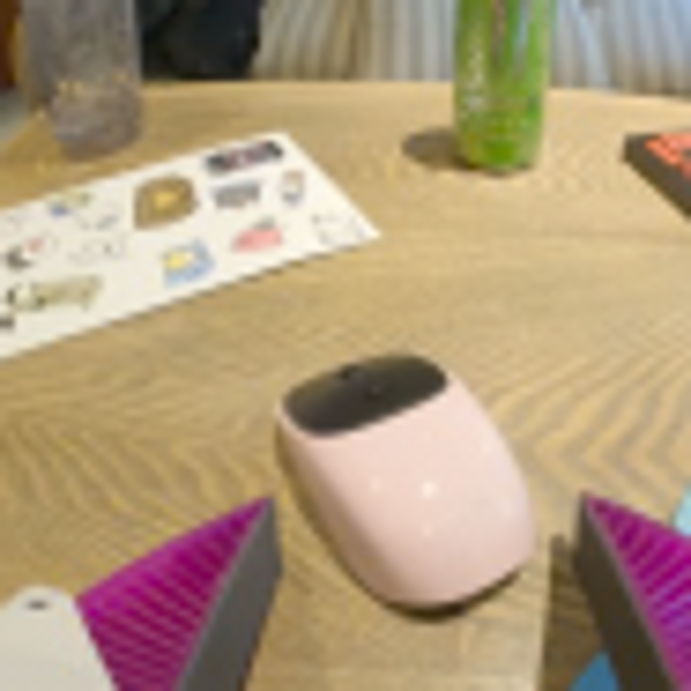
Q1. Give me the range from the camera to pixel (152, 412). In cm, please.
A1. Roughly 25.3 centimeters.

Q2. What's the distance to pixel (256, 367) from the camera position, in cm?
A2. About 27.0 centimeters from the camera.

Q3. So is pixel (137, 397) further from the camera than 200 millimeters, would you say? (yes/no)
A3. yes

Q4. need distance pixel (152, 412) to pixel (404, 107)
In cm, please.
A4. Just about 31.6 centimeters.

